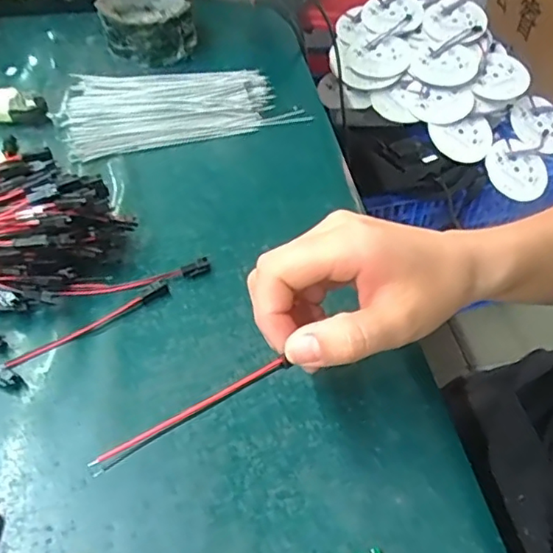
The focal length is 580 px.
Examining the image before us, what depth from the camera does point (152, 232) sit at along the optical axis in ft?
1.328

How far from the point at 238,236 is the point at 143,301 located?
80 millimetres

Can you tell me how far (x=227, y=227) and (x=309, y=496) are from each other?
196mm

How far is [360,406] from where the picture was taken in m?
0.315

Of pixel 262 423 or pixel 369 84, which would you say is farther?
pixel 369 84

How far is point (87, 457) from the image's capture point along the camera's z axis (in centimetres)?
30.0

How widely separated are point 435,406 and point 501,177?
77.8 centimetres

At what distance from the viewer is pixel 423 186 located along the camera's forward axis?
0.934 meters

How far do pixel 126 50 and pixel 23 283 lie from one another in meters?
0.273

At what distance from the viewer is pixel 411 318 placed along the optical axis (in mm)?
254

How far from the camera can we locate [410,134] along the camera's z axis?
986 millimetres

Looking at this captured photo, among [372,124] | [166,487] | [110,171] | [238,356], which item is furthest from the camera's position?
[372,124]

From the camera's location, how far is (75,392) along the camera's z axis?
0.325 m

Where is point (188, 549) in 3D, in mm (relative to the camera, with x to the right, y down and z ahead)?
(-40, 127, 269)

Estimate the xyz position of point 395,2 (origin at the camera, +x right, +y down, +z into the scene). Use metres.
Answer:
(0.230, -0.529, 1.124)

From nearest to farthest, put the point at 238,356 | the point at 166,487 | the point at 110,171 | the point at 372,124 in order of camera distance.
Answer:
the point at 166,487 < the point at 238,356 < the point at 110,171 < the point at 372,124

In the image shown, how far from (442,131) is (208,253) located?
0.713m

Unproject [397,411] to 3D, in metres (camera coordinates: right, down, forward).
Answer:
(0.066, 0.074, 0.312)

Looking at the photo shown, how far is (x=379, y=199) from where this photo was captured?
936 millimetres

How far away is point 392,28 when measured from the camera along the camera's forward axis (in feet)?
3.563

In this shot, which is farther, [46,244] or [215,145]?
[215,145]

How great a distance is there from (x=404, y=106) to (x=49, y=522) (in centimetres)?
91.5

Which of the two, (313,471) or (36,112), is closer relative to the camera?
(313,471)
